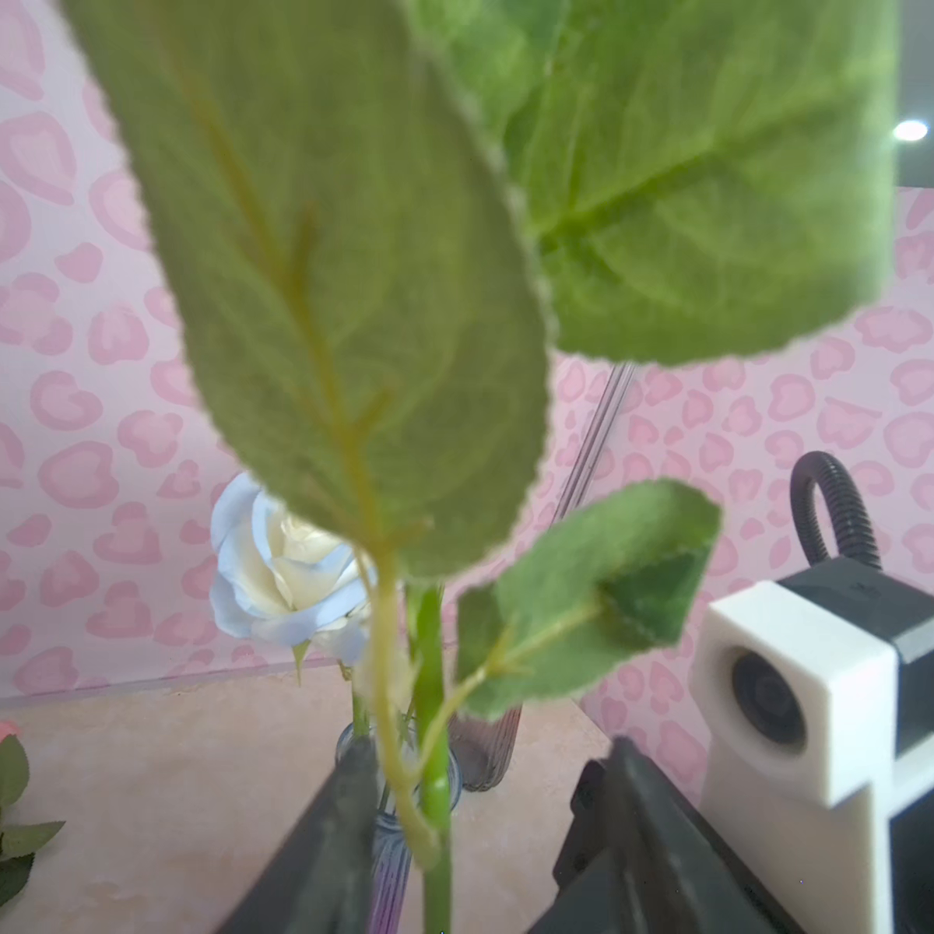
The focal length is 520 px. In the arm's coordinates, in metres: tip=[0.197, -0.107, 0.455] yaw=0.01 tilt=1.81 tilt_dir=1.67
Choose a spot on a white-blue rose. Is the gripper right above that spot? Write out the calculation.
White-blue rose: pixel (286, 585)
Where the gripper would land: (447, 853)
Offset right in the image ≈ -0.061 m
Offset up in the image ≈ 0.091 m
Image right, in the arm's axes = (cos(yaw), sin(yaw)) = (cos(0.01), sin(0.01)) = (1.000, 0.010)
Image up, in the arm's axes = (-sin(yaw), cos(yaw)) = (-0.010, 1.000)
Move = offset right × image right + offset up × image up = -0.061 × (1.000, 0.010) + 0.091 × (-0.010, 1.000) = (-0.062, 0.090) m
Target = tip + move = (0.197, -0.107) + (-0.062, 0.090) = (0.135, -0.017) m
Length of the move = √((-0.062)² + 0.090²) = 0.109 m
Lined up (within 0.02 m)? 0.109 ≥ 0.02, so no
